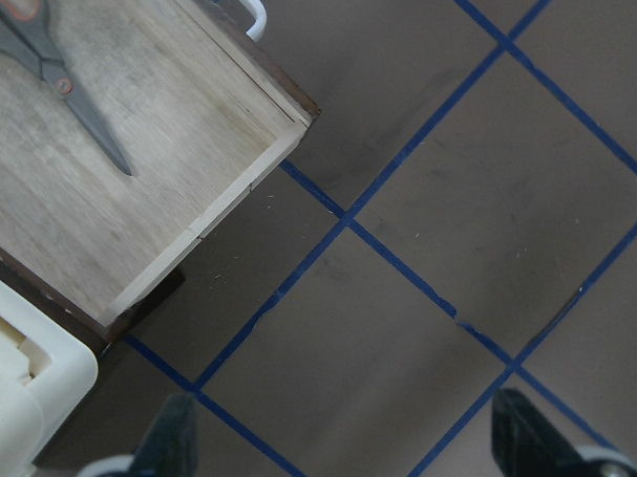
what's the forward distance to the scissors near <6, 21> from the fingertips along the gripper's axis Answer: Around 0.216 m forward.
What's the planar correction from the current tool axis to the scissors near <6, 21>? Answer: The gripper should go 0.234 m left and 0.188 m up.
